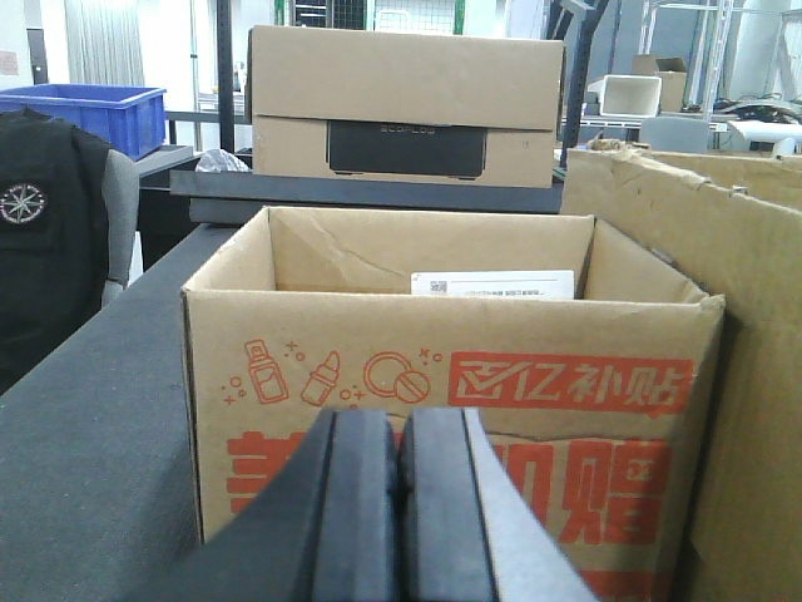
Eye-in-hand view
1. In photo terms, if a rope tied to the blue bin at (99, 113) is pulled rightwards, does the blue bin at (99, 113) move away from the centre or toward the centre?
Toward the centre.
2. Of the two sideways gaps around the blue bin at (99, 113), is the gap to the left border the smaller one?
Yes.
